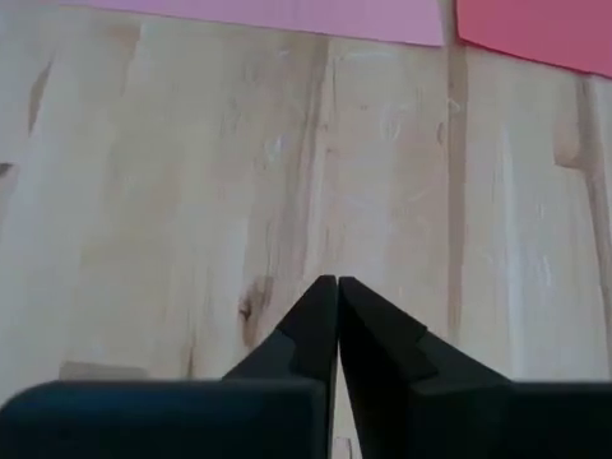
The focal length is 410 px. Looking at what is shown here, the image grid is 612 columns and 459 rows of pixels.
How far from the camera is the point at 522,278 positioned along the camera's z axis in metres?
0.280

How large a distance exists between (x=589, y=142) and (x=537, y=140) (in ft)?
0.156

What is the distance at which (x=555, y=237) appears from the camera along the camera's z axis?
29.3 centimetres

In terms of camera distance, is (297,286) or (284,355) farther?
(297,286)

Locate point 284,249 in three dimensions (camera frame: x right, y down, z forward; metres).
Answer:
(-0.013, 0.012, 0.252)

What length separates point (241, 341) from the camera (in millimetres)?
234

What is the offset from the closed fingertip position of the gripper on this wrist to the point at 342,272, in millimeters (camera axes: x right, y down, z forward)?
(13, 8, 147)

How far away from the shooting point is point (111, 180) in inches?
9.48

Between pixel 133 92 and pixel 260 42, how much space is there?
0.092m

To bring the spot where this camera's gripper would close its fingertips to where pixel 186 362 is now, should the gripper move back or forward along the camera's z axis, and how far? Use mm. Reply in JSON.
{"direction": "forward", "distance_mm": 117}

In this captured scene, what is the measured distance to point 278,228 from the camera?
25.4cm

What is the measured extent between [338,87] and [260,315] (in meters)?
0.163

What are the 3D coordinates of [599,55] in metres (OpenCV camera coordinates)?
(0.245, -0.145, 0.344)

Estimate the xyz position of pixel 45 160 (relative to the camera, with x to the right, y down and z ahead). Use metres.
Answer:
(-0.150, -0.040, 0.236)

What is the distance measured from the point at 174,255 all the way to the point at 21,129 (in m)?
0.116

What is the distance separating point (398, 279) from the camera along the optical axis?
26.2 centimetres

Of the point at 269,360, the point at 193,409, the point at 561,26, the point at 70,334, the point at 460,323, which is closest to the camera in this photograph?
the point at 193,409

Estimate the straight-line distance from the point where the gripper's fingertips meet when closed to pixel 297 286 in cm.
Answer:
14.1

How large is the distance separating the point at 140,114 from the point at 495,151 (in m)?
0.244

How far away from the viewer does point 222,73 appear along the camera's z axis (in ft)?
0.892

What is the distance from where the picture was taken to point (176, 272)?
23.6 centimetres

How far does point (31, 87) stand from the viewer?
0.244 meters

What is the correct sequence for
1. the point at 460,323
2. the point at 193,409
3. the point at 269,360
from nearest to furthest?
the point at 193,409 < the point at 269,360 < the point at 460,323

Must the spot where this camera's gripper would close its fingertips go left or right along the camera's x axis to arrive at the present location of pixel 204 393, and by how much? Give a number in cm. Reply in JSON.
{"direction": "left", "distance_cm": 1.8}

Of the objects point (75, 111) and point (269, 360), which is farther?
point (75, 111)

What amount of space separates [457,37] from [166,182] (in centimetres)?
24.4

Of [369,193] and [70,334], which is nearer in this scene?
[70,334]
